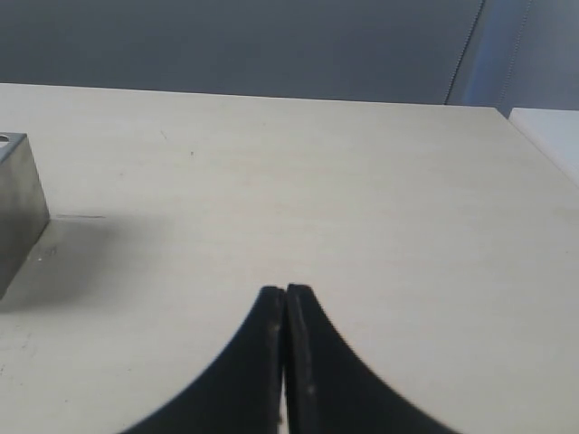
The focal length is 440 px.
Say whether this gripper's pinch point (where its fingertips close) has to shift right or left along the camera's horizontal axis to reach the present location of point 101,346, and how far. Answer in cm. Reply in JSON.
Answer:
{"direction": "left", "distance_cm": 12.5}

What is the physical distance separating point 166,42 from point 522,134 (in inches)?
25.74

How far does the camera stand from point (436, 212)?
0.46 meters

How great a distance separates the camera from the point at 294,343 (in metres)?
0.09

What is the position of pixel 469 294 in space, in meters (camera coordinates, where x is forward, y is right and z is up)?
(0.367, 0.148, -0.079)

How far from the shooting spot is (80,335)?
1.006 ft

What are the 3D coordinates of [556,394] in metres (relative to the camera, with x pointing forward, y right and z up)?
(0.298, 0.178, -0.131)

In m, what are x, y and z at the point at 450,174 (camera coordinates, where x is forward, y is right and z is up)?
(0.523, 0.190, 0.028)

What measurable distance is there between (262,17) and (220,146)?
414 millimetres

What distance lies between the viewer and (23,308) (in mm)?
322

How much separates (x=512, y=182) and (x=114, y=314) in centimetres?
44.2

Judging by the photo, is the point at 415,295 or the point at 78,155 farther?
the point at 78,155

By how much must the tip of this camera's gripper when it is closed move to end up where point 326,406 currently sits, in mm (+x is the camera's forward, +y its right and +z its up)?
(-54, 6, 1)

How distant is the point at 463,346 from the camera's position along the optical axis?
324 mm

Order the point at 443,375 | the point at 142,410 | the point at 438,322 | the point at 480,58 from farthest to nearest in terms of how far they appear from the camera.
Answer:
1. the point at 480,58
2. the point at 438,322
3. the point at 443,375
4. the point at 142,410

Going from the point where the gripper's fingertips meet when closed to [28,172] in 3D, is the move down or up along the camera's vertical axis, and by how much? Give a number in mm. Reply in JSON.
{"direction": "up", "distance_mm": 53}

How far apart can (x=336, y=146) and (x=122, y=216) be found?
0.884 ft

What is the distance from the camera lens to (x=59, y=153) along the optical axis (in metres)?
0.49

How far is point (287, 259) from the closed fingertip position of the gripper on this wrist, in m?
0.26

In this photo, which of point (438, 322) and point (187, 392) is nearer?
point (187, 392)

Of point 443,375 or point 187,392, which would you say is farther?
point 443,375

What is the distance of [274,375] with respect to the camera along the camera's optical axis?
0.249 feet

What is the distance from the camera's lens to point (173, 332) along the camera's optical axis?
315 mm

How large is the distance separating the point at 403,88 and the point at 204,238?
641 millimetres

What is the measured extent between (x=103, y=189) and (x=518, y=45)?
74.0cm

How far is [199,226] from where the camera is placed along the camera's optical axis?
1.346ft

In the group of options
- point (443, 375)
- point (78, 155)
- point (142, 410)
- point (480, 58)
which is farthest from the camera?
point (480, 58)
